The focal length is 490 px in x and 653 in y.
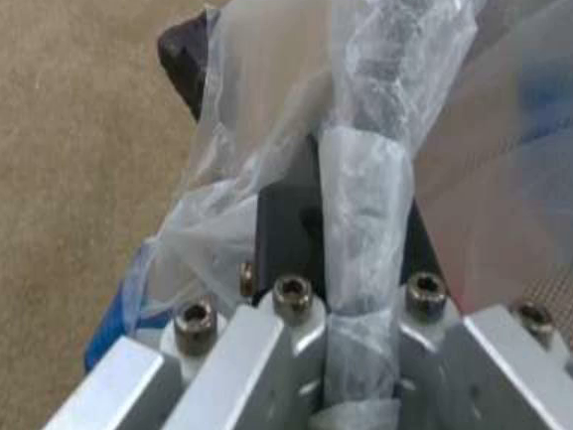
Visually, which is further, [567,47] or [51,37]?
[51,37]

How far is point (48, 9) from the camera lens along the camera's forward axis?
0.566 m

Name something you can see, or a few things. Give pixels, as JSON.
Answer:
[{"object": "clear liner", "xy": [424, 17]}]

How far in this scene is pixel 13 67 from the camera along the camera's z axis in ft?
1.694

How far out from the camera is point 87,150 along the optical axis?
0.494 metres

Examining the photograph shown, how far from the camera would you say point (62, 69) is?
0.531 meters

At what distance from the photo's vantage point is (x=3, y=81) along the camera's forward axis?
19.86 inches

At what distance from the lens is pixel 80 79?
1.741 feet

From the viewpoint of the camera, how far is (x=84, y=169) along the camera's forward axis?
1.589 ft

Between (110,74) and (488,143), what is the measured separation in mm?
456

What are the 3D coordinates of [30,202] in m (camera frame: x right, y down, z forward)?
(-0.243, -0.009, 0.454)

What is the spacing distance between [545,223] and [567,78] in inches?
1.93

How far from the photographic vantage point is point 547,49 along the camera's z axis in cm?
17.6

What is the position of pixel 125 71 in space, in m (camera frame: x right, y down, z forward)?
(-0.187, -0.125, 0.552)

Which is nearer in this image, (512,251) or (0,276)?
(512,251)

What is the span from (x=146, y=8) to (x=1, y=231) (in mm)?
283

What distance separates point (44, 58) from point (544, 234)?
1.704ft

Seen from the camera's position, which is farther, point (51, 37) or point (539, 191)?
point (51, 37)
